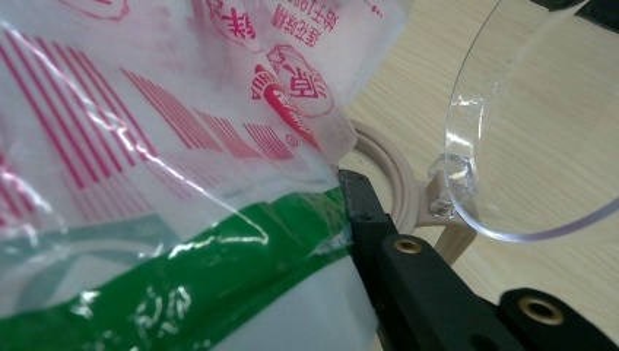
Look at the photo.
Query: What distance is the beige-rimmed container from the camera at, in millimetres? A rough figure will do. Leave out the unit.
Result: 118
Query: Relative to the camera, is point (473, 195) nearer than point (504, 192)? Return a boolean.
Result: true
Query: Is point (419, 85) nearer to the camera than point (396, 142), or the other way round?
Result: point (396, 142)
